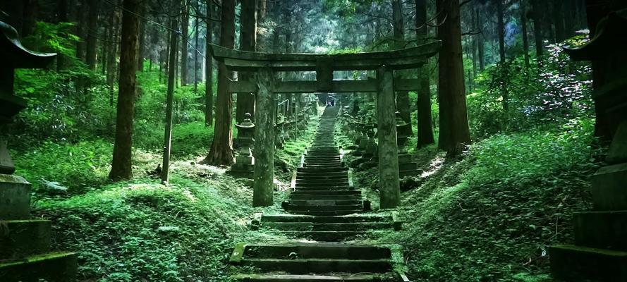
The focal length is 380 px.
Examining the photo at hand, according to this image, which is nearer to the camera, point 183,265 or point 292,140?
point 183,265

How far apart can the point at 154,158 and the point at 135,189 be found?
4.77 meters

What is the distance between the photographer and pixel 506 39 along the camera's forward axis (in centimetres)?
4206

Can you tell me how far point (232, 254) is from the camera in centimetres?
673

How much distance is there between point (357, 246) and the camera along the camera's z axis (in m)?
7.10

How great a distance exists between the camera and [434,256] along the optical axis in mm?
6031

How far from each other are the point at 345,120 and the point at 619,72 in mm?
28405

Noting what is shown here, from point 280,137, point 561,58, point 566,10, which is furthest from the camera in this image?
point 566,10

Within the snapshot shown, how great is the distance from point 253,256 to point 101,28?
25609 mm

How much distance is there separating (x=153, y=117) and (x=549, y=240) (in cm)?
1607

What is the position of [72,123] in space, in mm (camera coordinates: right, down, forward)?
(-6374, -477, 10188)

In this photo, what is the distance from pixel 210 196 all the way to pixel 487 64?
37.8 meters

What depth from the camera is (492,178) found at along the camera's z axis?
24.3ft

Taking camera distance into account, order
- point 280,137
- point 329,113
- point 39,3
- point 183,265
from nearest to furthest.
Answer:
point 183,265 → point 39,3 → point 280,137 → point 329,113

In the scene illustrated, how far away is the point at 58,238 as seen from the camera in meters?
4.93

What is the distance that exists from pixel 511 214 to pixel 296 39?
27.5m

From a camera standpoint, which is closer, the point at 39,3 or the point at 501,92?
the point at 501,92

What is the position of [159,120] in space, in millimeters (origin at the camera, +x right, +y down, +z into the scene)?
(-7063, -919, 17578)

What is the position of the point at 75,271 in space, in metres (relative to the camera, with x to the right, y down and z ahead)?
(-2.47, 1.35, 3.99)

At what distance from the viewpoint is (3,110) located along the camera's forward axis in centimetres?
368

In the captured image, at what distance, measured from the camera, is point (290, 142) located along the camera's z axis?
22.9 meters

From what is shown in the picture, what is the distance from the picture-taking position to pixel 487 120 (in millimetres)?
13148

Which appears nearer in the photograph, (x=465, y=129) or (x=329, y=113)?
(x=465, y=129)
